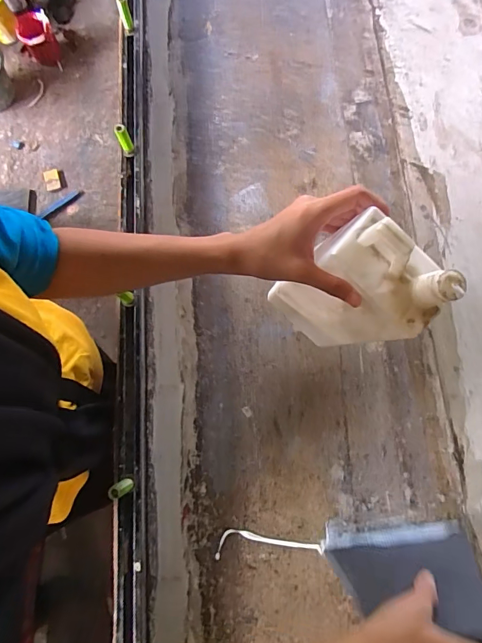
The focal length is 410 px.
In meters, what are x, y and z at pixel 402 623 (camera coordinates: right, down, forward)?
(0.132, 0.247, 0.346)

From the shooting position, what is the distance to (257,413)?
0.505 metres

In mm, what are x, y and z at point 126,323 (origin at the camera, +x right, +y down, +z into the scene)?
(-141, 2, 508)

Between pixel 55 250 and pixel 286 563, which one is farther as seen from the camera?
pixel 286 563

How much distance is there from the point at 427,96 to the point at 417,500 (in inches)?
22.22

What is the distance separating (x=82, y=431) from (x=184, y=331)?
6.59 inches

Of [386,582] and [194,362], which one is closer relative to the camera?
[386,582]

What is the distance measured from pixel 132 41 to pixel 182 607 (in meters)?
0.754

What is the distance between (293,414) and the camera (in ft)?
1.650

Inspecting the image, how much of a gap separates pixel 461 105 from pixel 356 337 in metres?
0.445

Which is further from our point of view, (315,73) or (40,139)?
(40,139)

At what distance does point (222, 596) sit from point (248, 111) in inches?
24.88

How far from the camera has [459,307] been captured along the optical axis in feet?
1.713

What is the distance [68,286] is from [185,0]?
55.9 centimetres

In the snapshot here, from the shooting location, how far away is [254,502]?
48.4cm

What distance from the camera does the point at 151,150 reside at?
1.951 feet

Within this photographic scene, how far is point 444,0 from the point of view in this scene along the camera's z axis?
65.1cm

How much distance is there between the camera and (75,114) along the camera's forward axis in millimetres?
1523

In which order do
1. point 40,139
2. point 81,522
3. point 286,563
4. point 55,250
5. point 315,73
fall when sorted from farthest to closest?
point 40,139 > point 81,522 > point 315,73 > point 286,563 > point 55,250

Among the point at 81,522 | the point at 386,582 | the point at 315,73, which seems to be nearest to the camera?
the point at 386,582

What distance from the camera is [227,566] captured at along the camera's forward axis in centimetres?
46.6

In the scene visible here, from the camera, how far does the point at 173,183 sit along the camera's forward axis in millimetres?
587

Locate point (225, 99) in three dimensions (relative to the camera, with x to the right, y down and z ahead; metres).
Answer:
(-0.023, -0.337, 0.614)
